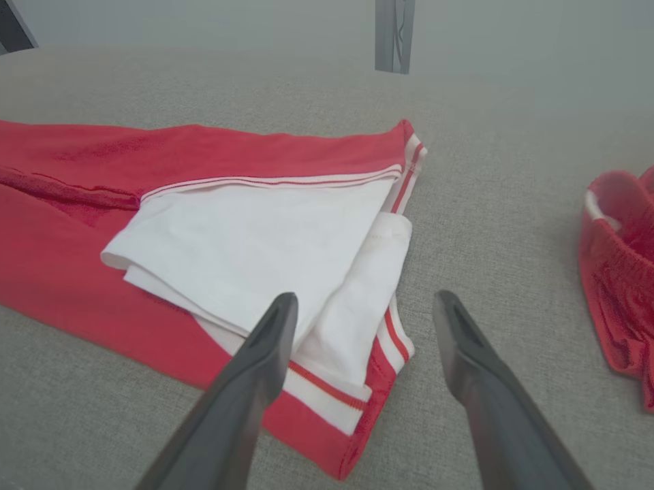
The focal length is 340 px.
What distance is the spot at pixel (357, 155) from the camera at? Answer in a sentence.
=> It's roughly 21.8 cm from the lens.
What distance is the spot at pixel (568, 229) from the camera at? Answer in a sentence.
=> It's roughly 19.8 cm from the lens.
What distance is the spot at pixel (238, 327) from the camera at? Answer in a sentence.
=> It's roughly 14.8 cm from the lens.
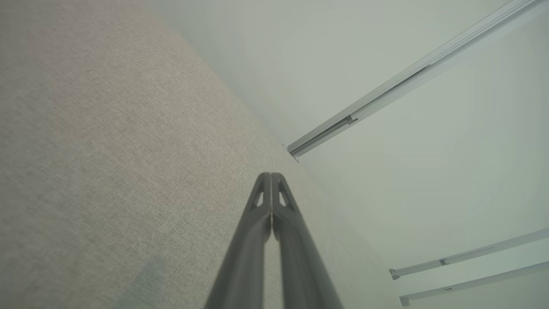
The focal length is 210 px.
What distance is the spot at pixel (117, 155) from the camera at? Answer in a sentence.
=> It's roughly 16.9 cm from the lens.
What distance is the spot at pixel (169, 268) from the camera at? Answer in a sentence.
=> It's roughly 15.8 cm from the lens.
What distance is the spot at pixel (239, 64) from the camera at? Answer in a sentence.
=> It's roughly 63.6 cm from the lens.
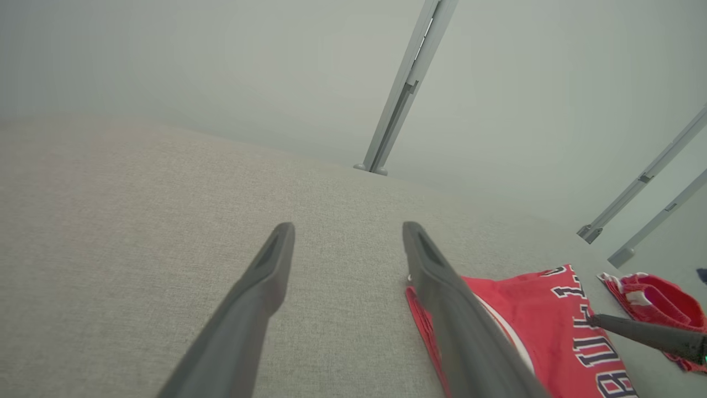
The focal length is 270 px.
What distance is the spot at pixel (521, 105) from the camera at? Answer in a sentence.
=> It's roughly 74.5 cm from the lens.
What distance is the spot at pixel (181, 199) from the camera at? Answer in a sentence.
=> It's roughly 28.1 cm from the lens.
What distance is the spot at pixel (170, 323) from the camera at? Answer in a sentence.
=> It's roughly 18.3 cm from the lens.
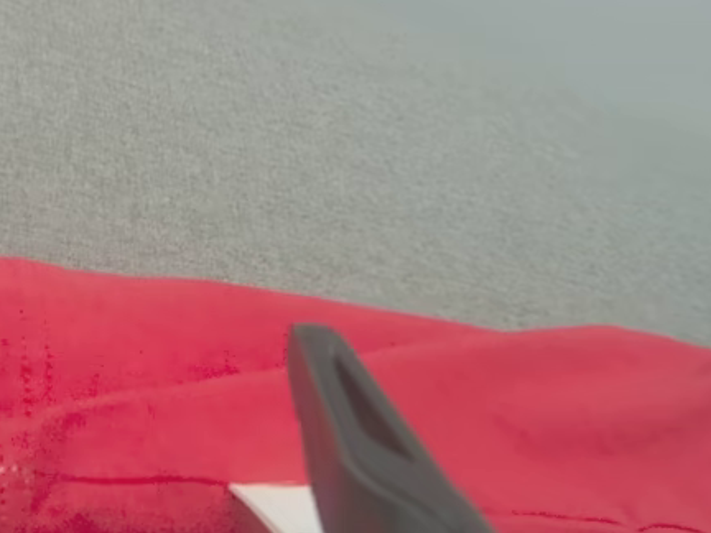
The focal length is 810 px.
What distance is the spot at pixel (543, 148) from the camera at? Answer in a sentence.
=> It's roughly 38.9 cm from the lens.
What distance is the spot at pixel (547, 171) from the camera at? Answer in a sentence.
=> It's roughly 37.4 cm from the lens.
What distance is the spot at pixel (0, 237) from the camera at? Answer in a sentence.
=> It's roughly 18.4 cm from the lens.
